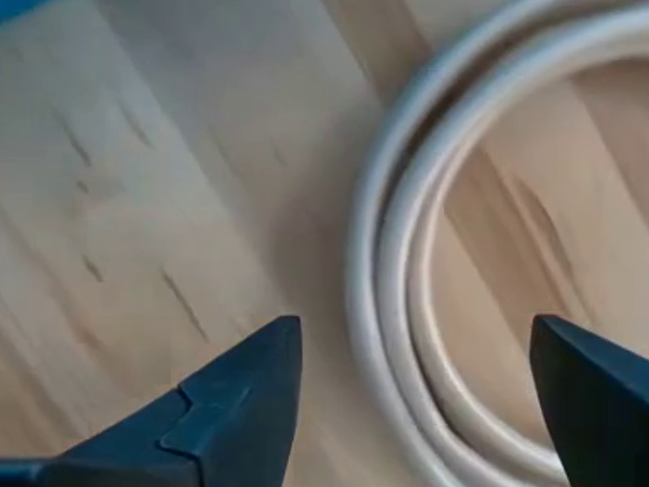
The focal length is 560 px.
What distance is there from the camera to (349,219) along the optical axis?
128mm

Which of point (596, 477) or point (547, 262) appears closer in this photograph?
point (596, 477)

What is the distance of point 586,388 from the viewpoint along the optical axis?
0.081 metres

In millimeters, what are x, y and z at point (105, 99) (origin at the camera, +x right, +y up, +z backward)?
(-47, 31, -124)

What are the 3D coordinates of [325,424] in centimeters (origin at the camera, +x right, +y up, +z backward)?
(0.1, -4.3, -13.3)

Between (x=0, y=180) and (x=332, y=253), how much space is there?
0.241 ft

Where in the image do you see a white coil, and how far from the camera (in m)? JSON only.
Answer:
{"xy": [566, 258], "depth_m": 0.130}

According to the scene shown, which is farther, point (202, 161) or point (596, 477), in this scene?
point (202, 161)

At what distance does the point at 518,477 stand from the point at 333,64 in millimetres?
111

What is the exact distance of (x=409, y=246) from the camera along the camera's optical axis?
0.416ft

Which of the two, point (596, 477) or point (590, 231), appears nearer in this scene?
point (596, 477)

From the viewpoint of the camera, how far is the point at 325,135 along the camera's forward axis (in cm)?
12.6

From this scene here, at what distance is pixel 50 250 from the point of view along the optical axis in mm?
127

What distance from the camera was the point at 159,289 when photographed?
5.07 inches

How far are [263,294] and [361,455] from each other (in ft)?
0.150

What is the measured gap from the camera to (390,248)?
12.6cm

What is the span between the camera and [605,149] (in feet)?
0.419
